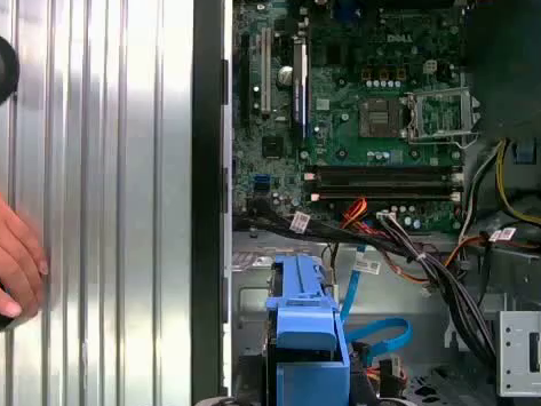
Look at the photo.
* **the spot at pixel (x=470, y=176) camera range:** 47.2 cm
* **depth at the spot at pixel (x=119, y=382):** 48.5 cm
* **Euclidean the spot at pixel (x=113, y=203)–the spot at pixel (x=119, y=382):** 19.2 cm
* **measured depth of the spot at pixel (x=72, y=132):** 48.8 cm
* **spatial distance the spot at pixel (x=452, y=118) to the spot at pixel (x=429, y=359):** 25.5 cm
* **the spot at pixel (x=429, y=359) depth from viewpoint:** 48.1 cm
